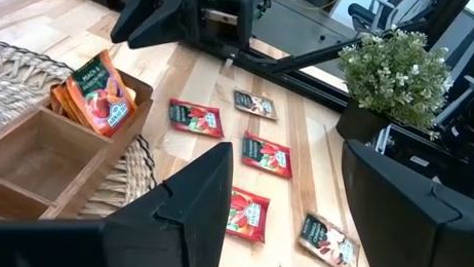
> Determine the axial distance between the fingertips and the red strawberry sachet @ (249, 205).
21.8 centimeters ahead.
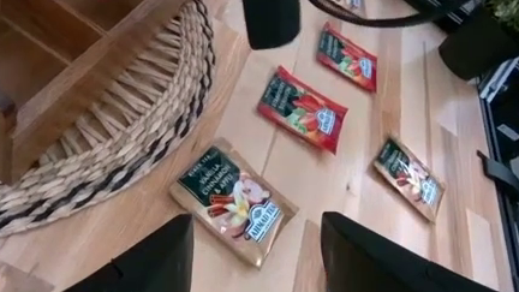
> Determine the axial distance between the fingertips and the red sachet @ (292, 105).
23.7 centimeters ahead.
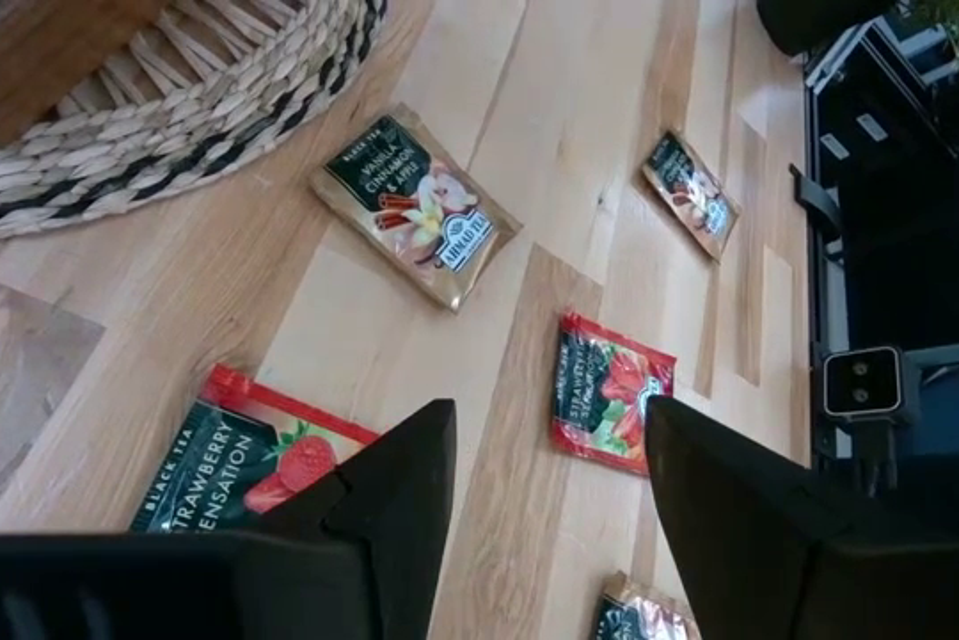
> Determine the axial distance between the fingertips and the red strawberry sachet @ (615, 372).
15.7 centimeters ahead.
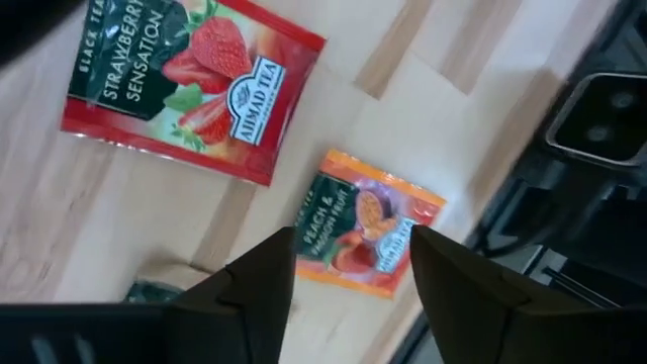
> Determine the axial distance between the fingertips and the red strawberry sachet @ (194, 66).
2.8 centimeters ahead.
